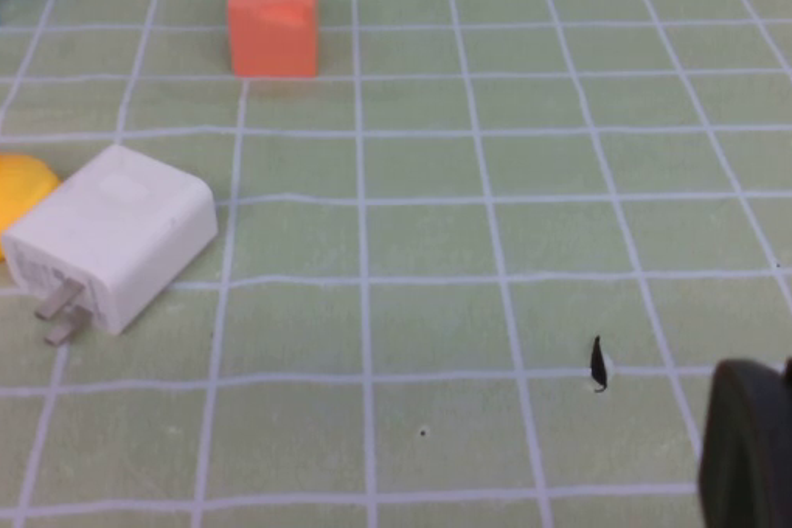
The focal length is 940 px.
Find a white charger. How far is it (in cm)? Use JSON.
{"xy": [112, 233], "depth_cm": 31.3}
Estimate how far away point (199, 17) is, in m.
0.470
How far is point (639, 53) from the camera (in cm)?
45.8
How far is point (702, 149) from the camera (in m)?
0.404
